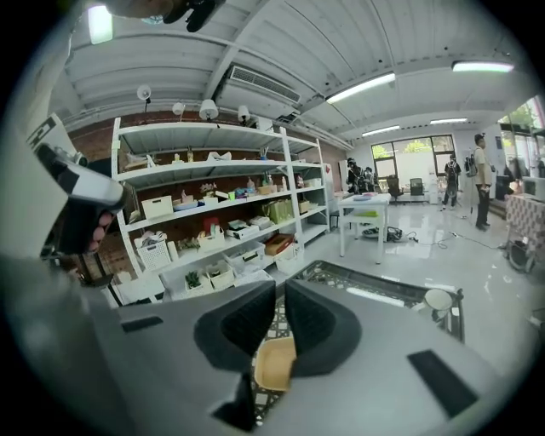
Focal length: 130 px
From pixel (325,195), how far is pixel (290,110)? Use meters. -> 1.84 m
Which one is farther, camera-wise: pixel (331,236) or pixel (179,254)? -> Pixel (331,236)
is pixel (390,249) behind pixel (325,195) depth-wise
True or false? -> False
